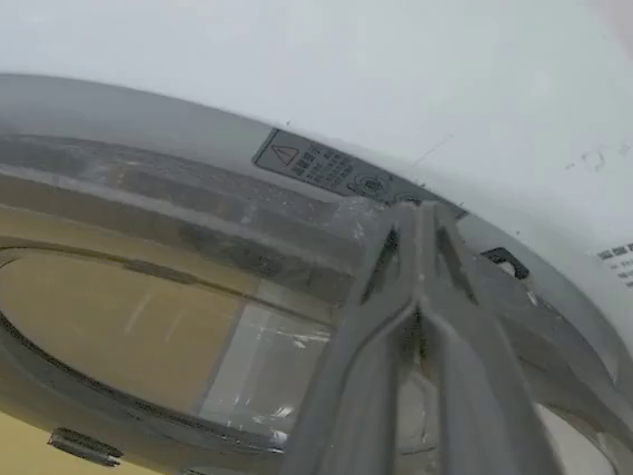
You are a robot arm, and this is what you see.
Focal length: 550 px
Q1. Quick one: depth of pixel 170,58? Reply in plain English.
A1. Maybe 15.9 cm.

Q2. What's the spatial distance between pixel 541,140 and pixel 170,58? Reply in plain English.
A2. Best guess: 10.7 cm.

Q3. How far does the camera sit from pixel 514,176? Reply in plain English.
A3. It's about 15.8 cm away.

